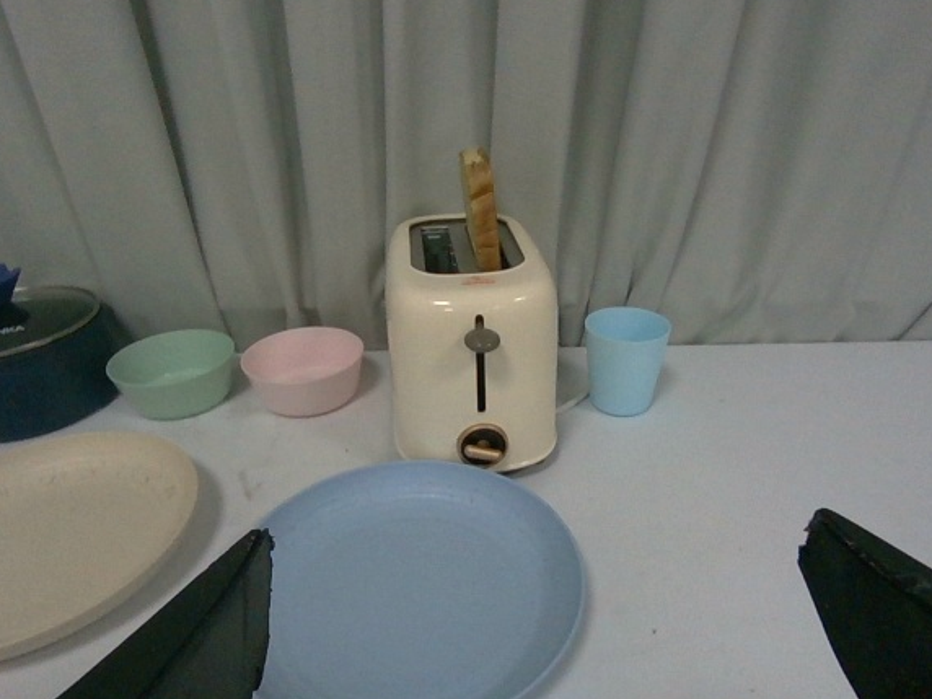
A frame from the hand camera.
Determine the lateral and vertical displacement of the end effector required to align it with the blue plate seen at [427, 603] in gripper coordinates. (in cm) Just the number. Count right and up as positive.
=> [-2.8, -25.6]
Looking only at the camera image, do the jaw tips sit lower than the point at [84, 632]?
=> Nope
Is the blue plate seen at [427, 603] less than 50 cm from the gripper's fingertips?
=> Yep
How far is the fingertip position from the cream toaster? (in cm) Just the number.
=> 35.0
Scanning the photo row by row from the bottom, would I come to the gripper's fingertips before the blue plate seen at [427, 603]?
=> Nope
